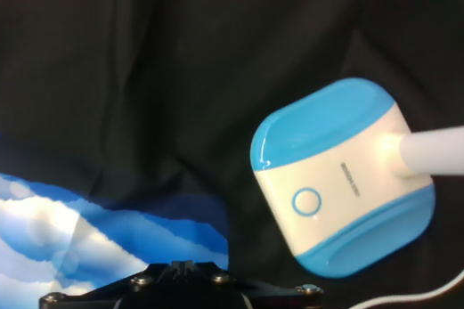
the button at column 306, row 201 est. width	25 mm
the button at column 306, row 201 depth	375 mm
